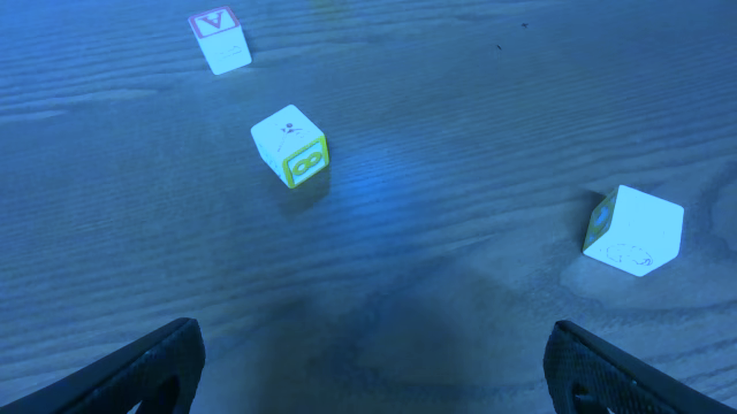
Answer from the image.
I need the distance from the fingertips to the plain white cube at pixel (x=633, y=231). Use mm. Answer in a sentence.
From the fingertips, the distance to the plain white cube at pixel (x=633, y=231) comes to 149 mm.
